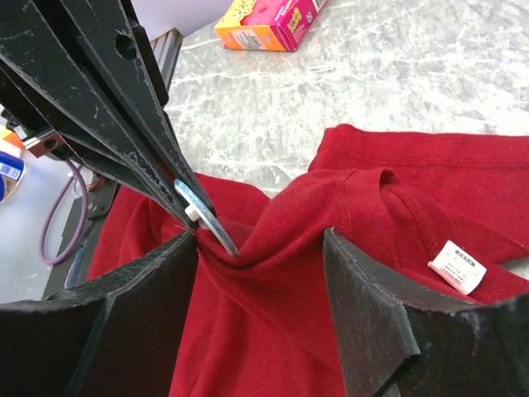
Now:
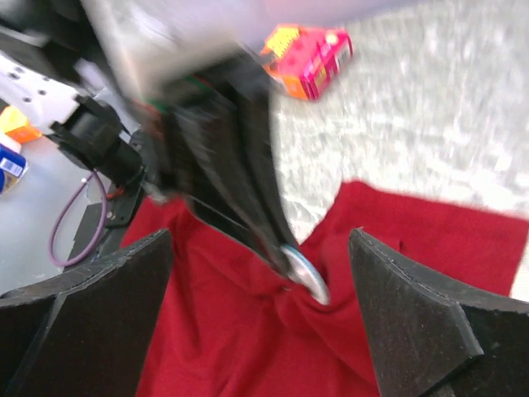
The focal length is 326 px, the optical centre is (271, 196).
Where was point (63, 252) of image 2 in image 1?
[52, 250]
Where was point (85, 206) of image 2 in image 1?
[72, 200]
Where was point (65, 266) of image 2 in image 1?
[54, 264]
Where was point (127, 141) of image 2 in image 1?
hidden
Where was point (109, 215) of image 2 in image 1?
[90, 206]
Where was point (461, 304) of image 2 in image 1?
on the gripper
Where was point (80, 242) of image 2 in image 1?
[67, 238]
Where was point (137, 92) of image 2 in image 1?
out of view
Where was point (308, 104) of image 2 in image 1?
[286, 56]
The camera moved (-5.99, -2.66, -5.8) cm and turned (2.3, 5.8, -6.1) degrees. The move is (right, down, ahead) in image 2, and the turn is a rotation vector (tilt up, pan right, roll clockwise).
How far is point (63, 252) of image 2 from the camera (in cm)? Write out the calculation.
Match in image 1: (52, 250)
Lens distortion: small
Corrected for the turn = (52, 250) rotated by (-2.3, -5.8, 6.1) degrees = (-7, 241)
Parallax in x = -7 - 63 = -70 px
Pixels from centre = -7 - 271 = -278 px
Depth = (focal length * move right - pixels from centre * move ahead) / parallax = (326 * (-5.99) - (-278) * (-5.8)) / (-70) = (-1952.74 - 1612.4) / (-70) = -3565.14 / (-70) = 50.9 cm
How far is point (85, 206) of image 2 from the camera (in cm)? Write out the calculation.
Match in image 1: (72, 200)
Lens distortion: small
Corrected for the turn = (72, 200) rotated by (-2.3, -5.8, 6.1) degrees = (24, 189)
Parallax in x = 24 - 85 = -61 px
Pixels from centre = 24 - 271 = -247 px
Depth = (focal length * move right - pixels from centre * move ahead) / parallax = (326 * (-5.99) - (-247) * (-5.8)) / (-61) = (-1952.74 - 1432.6) / (-61) = -3385.34 / (-61) = 55.5 cm
